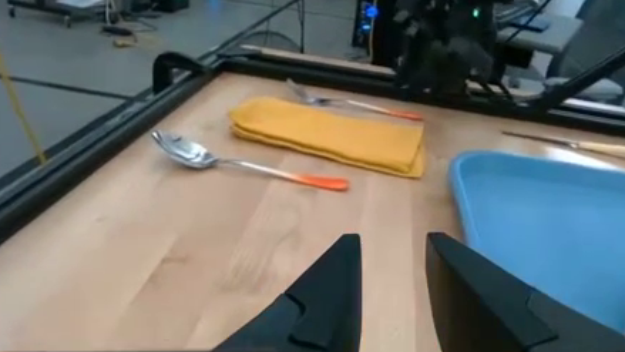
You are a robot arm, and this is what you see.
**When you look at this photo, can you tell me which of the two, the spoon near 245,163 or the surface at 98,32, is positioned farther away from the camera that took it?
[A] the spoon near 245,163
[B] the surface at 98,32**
[B] the surface at 98,32

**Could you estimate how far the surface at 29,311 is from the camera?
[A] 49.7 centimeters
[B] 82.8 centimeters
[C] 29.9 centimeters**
[C] 29.9 centimeters

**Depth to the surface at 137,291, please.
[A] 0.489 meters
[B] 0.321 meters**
[B] 0.321 meters

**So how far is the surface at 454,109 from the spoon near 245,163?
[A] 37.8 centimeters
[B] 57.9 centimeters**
[A] 37.8 centimeters

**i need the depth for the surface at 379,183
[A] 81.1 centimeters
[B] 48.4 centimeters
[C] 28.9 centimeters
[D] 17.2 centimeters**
[B] 48.4 centimeters

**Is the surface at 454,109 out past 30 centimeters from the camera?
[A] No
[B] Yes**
[B] Yes

